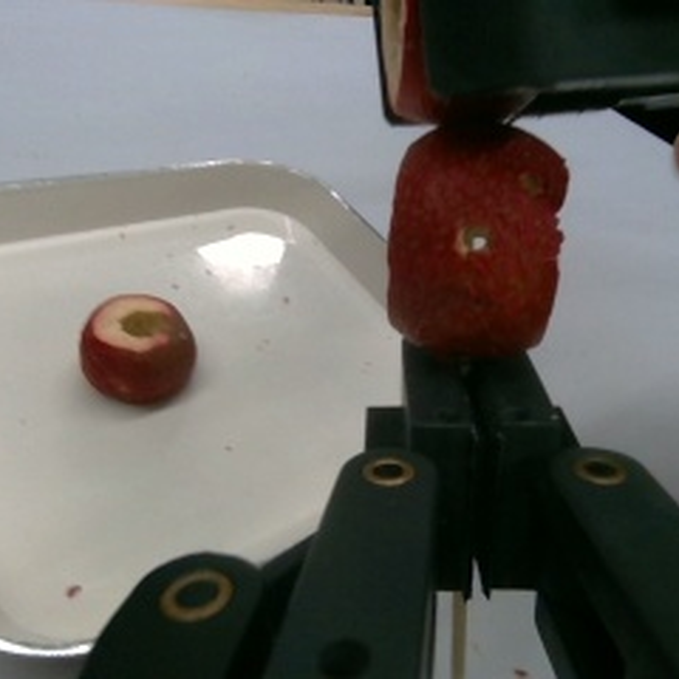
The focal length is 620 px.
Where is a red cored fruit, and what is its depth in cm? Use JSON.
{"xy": [137, 349], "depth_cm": 15.4}
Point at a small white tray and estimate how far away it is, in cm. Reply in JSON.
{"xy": [63, 488], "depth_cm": 14.1}
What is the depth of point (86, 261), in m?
0.199
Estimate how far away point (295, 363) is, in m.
0.190
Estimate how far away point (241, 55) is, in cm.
36.8
